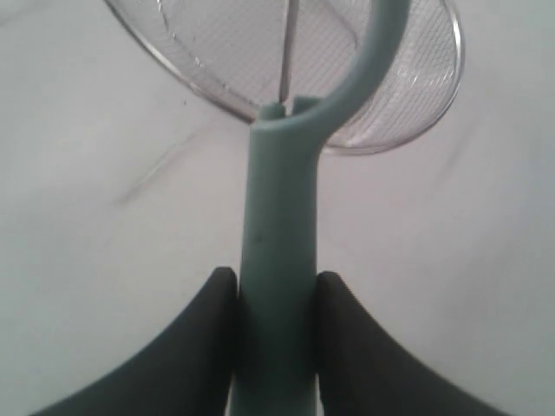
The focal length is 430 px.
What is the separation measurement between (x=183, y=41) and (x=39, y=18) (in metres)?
0.122

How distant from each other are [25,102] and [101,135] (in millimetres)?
65

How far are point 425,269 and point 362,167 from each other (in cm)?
9.5

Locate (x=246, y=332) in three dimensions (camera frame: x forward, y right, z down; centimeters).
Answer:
(10.1, -0.7, 3.4)

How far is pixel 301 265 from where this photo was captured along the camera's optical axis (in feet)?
0.335

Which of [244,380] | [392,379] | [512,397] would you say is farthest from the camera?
[512,397]

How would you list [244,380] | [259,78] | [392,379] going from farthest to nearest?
[259,78]
[244,380]
[392,379]

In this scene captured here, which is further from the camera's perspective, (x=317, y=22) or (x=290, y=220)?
(x=317, y=22)

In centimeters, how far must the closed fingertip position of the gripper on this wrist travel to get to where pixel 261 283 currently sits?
2.2

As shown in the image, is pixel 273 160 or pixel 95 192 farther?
pixel 95 192

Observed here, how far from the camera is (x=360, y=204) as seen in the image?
0.346 m

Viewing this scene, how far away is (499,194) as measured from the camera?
36.5cm

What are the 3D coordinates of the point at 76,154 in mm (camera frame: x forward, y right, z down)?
(329, -153, -26)

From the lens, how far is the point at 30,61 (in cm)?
35.4

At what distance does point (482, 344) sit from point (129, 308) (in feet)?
0.835

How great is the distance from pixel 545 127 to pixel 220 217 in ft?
1.010

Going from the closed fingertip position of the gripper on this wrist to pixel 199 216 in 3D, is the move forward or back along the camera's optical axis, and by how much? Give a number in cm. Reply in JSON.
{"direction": "forward", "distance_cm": 20.4}

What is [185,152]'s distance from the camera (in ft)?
1.120

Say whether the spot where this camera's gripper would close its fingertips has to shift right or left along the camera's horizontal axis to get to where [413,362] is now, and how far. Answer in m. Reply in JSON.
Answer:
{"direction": "right", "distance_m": 0.024}

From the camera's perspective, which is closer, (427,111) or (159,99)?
(427,111)

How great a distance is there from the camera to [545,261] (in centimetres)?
34.8

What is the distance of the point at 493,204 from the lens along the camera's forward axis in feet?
1.186

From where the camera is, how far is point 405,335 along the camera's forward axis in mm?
312

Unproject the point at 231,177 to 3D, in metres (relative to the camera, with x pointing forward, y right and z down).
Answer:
(0.340, -0.036, -0.009)

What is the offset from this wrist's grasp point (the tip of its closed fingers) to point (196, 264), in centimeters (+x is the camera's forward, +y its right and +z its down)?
(19.1, -5.8, 2.4)

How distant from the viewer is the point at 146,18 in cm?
37.8
